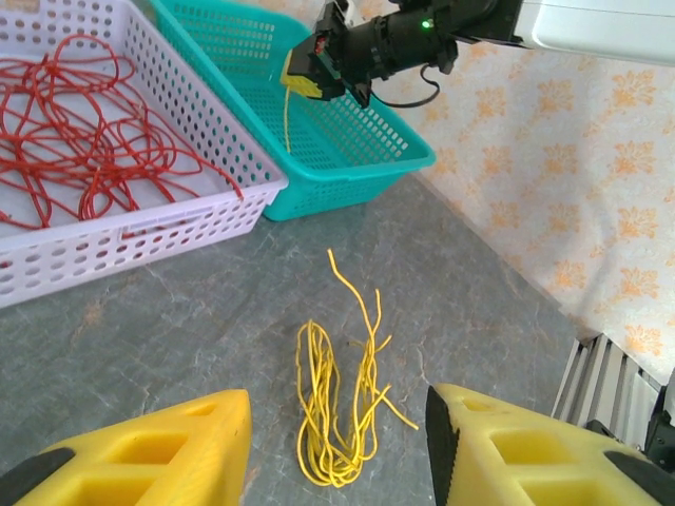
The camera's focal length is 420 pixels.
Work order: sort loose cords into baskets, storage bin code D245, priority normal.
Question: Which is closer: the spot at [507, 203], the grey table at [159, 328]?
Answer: The grey table at [159, 328]

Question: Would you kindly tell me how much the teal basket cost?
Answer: I'm afraid the photo can't tell me what the basket cost.

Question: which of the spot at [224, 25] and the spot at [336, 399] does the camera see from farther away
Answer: The spot at [224, 25]

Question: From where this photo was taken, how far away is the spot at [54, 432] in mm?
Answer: Approx. 254 mm

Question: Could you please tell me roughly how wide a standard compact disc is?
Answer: A standard compact disc is 12 centimetres in diameter.

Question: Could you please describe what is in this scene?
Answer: A bundle of yellow cord-like strands lies on a dark grey, marbled surface in front of a yellow gripper. Behind it are a pale lavender basket holding tangled red cords and a teal basket, with another robotic arm reaching over the teal one. A pale wall with an orange floral pattern is on the right.

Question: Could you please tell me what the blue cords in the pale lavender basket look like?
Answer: Those cords are red, not blue.

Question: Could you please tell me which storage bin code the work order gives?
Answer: The work order gives storage bin code D245.

